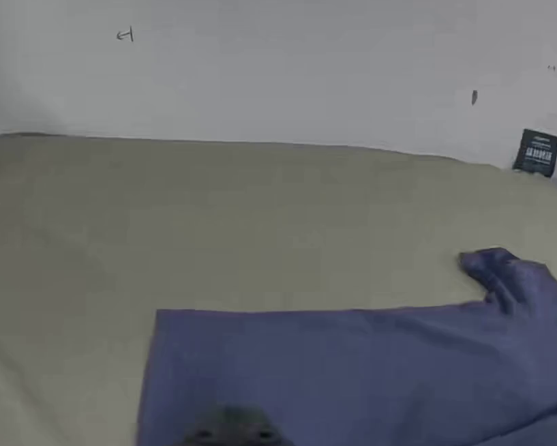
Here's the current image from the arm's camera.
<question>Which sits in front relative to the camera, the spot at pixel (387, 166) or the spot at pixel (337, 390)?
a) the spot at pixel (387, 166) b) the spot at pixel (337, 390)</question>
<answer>b) the spot at pixel (337, 390)</answer>
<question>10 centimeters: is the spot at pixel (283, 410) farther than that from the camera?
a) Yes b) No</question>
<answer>a) Yes</answer>
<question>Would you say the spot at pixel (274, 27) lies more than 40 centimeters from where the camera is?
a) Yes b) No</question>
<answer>a) Yes</answer>
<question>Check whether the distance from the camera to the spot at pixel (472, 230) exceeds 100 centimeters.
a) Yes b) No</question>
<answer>b) No</answer>
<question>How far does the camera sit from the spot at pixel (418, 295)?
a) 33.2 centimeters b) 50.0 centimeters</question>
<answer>b) 50.0 centimeters</answer>
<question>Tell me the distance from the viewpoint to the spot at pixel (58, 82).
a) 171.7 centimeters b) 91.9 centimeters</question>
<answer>b) 91.9 centimeters</answer>
